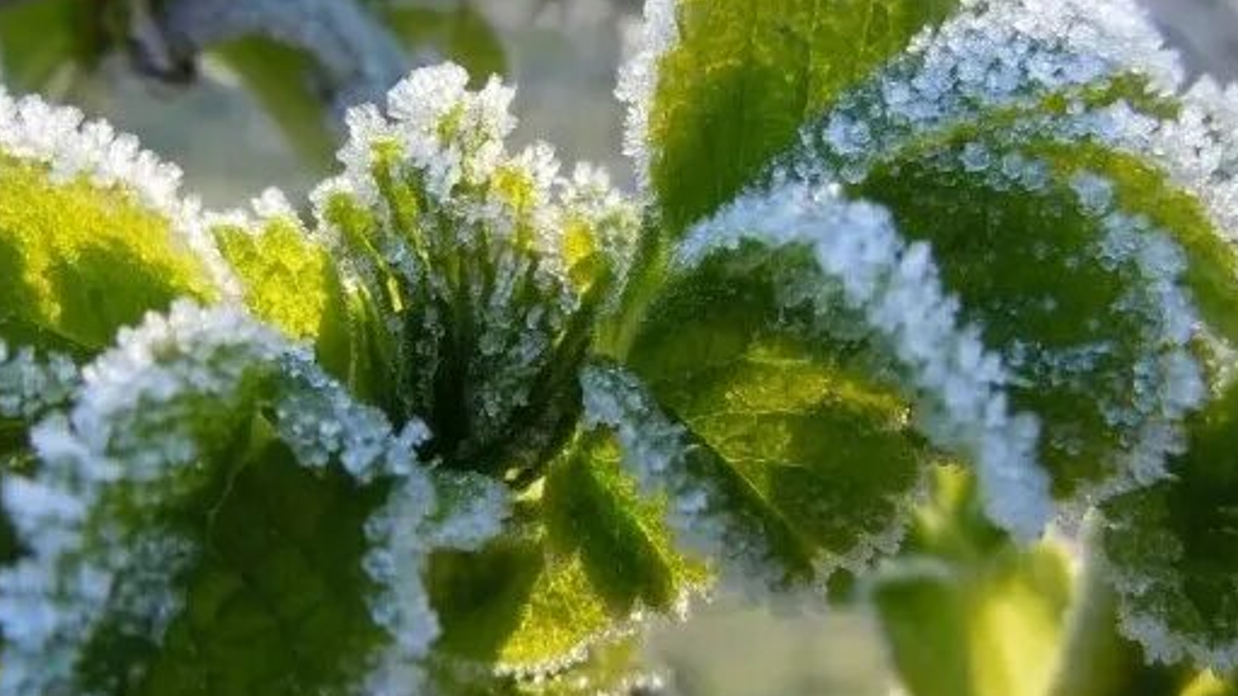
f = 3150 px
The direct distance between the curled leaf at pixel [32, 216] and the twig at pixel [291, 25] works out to 2.2 inches.
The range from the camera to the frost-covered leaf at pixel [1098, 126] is 4.3 inches.
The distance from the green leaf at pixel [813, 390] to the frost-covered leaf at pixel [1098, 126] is 0.5 inches.
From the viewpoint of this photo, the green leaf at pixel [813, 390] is 4.4 inches away.
